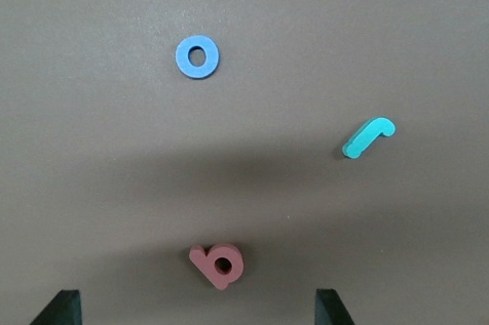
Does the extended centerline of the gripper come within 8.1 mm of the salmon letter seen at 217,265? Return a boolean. False
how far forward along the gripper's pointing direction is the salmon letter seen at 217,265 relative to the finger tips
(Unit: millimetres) 84
